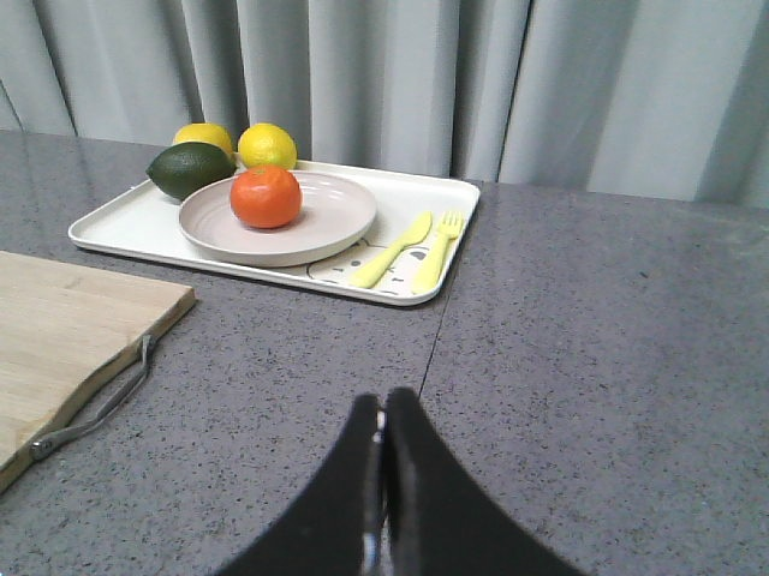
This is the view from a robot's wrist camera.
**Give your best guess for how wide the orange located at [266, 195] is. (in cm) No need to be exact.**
Somewhere near 7 centimeters.

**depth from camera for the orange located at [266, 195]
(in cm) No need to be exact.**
Looks like 58 centimeters.

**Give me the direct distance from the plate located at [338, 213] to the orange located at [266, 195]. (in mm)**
About 100 millimeters.

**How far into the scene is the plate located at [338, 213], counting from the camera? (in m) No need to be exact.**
0.65 meters or so.

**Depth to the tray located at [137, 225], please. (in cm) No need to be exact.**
62 centimeters or so.

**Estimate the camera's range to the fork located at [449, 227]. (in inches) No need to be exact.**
It's about 24 inches away.

